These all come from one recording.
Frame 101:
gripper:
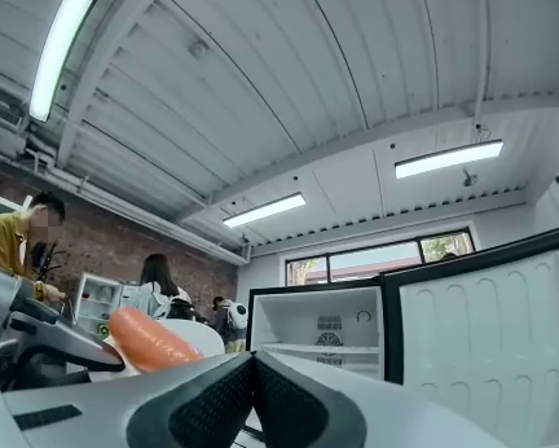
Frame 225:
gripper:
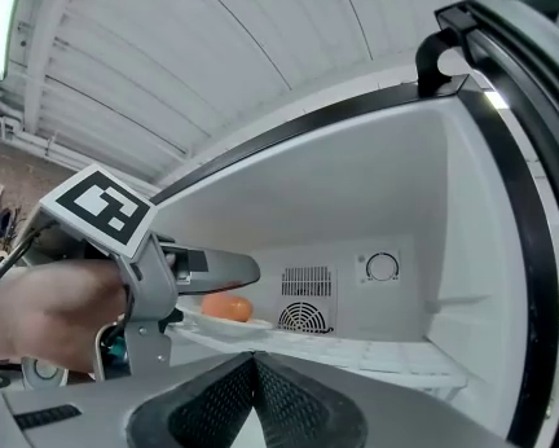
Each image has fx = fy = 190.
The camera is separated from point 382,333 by 0.23 m.
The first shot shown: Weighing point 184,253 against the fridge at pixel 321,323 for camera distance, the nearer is the fridge at pixel 321,323.
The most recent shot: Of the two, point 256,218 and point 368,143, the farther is point 256,218.
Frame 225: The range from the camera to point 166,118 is 1.84 m.
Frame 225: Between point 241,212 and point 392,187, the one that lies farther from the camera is point 241,212.
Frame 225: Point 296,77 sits 1.55 m from the camera.
